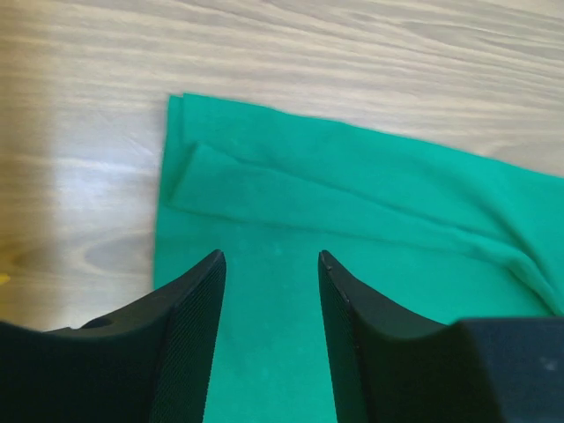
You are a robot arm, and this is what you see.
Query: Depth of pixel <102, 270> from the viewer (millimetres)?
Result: About 207 mm
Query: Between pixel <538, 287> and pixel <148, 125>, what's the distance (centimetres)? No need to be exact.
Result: About 36 cm
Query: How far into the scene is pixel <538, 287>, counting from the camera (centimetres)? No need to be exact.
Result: About 32 cm
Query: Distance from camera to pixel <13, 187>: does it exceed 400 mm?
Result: No
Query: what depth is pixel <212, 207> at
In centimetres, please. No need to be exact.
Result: About 21 cm
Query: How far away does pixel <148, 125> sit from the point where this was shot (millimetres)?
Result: About 208 mm
